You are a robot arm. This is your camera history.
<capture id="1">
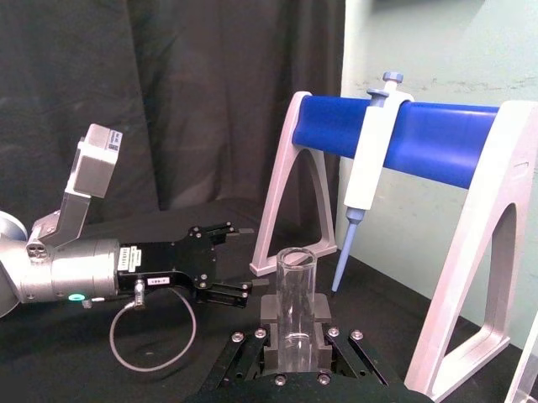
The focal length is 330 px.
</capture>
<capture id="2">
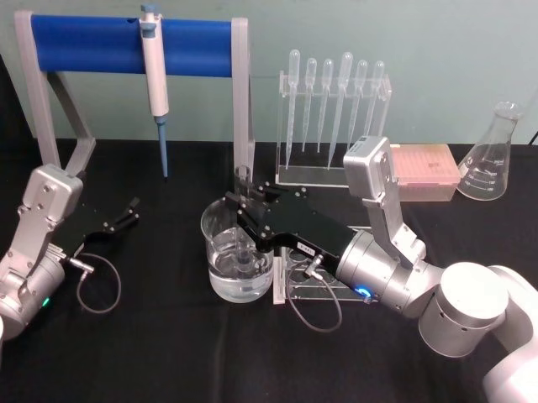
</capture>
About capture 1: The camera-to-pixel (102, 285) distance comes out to 31 centimetres.
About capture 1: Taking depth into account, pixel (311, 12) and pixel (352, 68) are 17 centimetres apart.
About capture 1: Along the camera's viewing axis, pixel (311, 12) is 77 centimetres out.
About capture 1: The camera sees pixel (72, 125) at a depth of 61 centimetres.
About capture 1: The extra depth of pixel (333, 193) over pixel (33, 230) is 73 centimetres.
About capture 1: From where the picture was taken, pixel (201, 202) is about 81 centimetres away.
